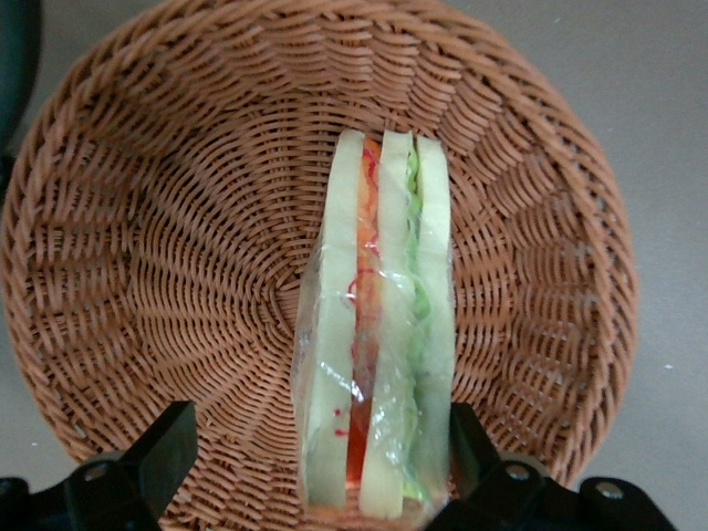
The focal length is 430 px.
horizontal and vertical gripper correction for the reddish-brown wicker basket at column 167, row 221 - Left 9.0 centimetres, then up 6.7 centimetres
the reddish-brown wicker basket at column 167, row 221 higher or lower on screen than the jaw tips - Higher
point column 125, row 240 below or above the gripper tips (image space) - Above
